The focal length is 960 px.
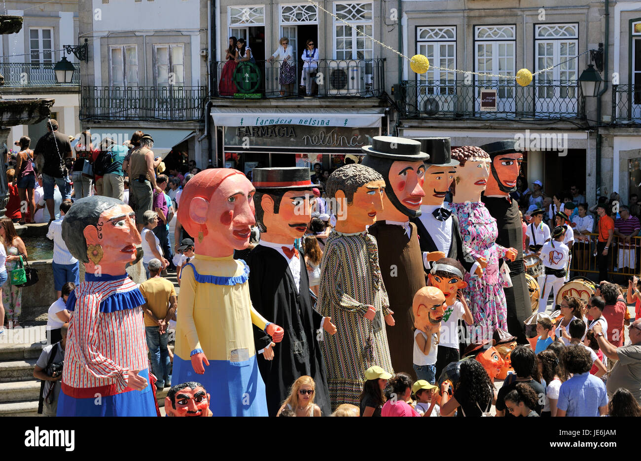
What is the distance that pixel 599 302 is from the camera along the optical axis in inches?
339

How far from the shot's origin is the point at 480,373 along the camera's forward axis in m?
6.32

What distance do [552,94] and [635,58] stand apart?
1.81 meters

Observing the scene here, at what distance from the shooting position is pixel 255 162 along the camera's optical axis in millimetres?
22672

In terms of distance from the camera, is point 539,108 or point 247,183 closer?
point 247,183

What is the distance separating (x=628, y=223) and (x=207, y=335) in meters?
11.1

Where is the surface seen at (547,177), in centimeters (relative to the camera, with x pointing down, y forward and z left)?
(-116, 2098, -499)

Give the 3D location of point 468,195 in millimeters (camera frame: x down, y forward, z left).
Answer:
(-345, 9414, -1455)

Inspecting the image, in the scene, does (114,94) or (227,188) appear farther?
(114,94)

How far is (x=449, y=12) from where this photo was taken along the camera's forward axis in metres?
20.8

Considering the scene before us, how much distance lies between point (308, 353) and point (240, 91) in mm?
15481

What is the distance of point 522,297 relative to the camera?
9.99 meters

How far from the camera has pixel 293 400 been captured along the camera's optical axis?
6.47m

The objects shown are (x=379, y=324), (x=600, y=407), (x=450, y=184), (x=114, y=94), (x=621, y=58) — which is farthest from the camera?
(x=114, y=94)

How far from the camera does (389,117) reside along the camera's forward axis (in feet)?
69.7

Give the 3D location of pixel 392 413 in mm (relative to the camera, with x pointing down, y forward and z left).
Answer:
(1164, 6078, -460)

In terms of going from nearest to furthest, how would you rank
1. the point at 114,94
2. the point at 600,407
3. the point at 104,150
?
the point at 600,407 < the point at 104,150 < the point at 114,94

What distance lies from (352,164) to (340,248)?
75 cm

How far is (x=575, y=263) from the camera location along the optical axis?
16.4 metres

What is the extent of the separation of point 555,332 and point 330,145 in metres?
13.4

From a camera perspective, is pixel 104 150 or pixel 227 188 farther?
pixel 104 150

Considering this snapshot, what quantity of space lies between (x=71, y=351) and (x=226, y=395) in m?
1.08

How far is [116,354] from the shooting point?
19.6 ft
